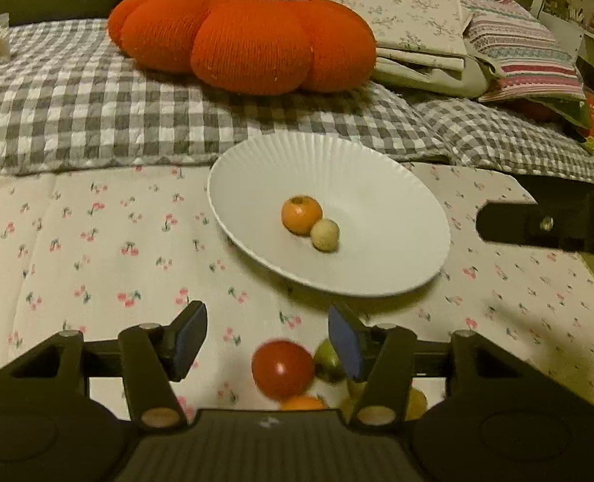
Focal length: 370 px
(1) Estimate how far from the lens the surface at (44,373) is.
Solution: roughly 2.8 inches
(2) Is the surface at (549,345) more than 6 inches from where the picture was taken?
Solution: yes
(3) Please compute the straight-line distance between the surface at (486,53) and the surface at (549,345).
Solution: roughly 22.4 inches
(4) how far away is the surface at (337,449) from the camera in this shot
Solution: roughly 2.1 inches
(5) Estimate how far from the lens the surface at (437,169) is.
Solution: roughly 17.1 inches
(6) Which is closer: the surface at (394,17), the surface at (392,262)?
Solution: the surface at (392,262)
